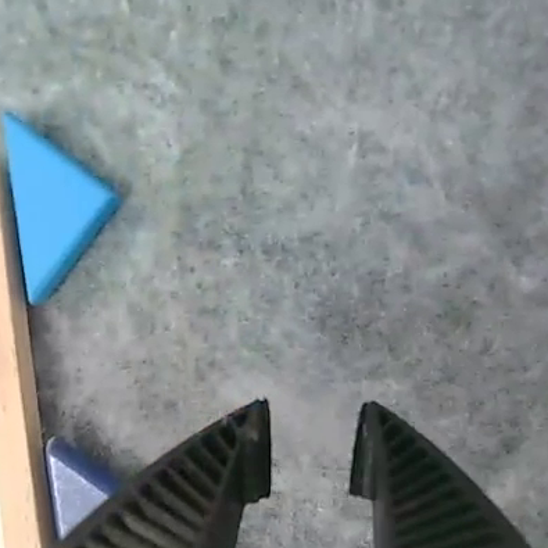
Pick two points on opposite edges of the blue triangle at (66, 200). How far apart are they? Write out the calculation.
True span ~ 2.6 cm
Edges: (14, 209), (117, 193)
Span in pixels = sqrt((117 - 14)**2 + (209 - 193)**2) = 104 px
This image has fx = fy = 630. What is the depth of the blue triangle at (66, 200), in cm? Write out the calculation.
Depth = focal length * true span / span in pixels = 630 * 2.6 / 104 = 15.8 cm
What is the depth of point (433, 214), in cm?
16.9
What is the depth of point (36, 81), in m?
0.166
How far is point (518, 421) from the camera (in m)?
0.172
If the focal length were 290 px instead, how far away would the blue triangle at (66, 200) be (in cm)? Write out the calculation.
Depth = focal length * true span / span in pixels = 290 * 2.6 / 104 = 7.2 cm
